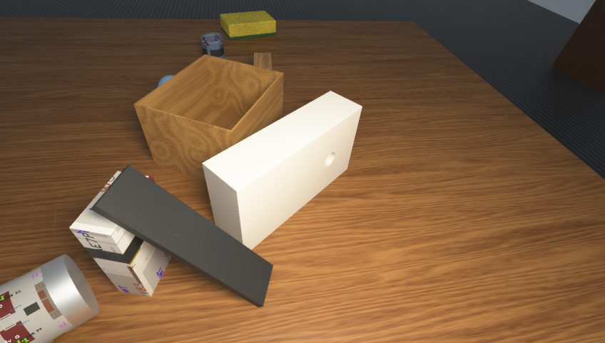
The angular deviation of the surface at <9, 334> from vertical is 40°.
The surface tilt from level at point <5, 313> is 22°.
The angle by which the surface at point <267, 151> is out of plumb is 90°.
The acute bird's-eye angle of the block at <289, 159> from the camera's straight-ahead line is 37°.
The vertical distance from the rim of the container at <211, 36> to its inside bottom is 4.9 centimetres.
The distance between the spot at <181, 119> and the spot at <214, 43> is 30.8 centimetres.
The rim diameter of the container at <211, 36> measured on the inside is 3.6 centimetres.
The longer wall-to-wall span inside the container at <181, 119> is 14.0 centimetres.
